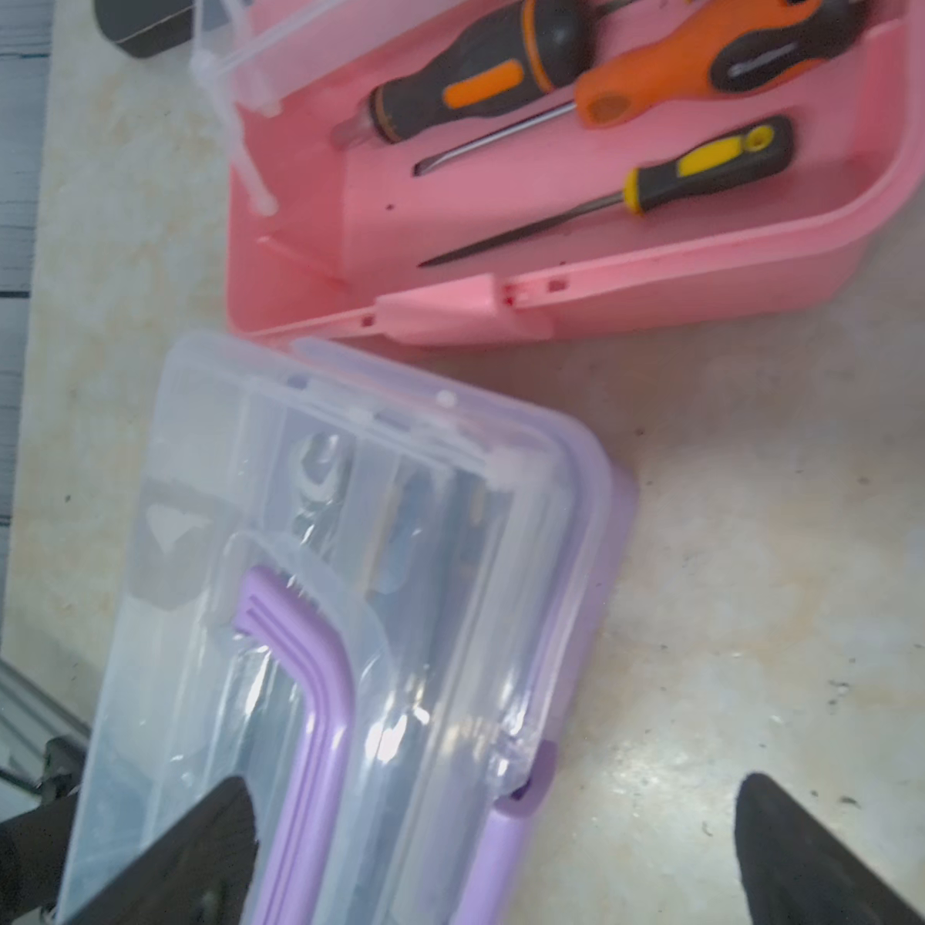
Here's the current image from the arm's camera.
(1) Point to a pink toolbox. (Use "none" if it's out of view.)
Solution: 890,200
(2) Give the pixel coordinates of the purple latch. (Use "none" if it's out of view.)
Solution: 522,808
